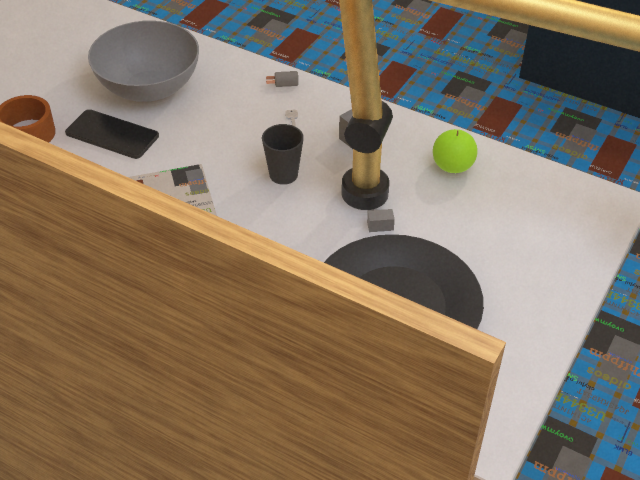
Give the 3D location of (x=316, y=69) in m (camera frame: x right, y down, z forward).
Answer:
(-0.011, -0.517, 2.953)

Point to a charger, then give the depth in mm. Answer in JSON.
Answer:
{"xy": [284, 79], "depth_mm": 1748}

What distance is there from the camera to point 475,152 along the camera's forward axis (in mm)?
1576

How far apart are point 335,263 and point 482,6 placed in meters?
0.427

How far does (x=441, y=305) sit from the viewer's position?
140.8 cm

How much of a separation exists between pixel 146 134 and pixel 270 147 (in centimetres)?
25.6

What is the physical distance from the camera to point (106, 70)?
175.0 cm

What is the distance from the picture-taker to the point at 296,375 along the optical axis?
0.762 m

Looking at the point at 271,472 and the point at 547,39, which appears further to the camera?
the point at 547,39

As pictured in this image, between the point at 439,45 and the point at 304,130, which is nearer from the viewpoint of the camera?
the point at 304,130

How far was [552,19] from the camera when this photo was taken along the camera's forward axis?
126.6 cm

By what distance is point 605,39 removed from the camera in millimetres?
1276

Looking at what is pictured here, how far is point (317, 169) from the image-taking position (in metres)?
1.613

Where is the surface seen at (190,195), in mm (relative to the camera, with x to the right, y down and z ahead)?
(-207, -71, 1553)

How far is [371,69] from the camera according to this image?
1.374 m

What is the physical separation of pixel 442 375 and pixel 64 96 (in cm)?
125.6

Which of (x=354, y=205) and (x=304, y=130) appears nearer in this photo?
(x=354, y=205)

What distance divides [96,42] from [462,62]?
1515 mm
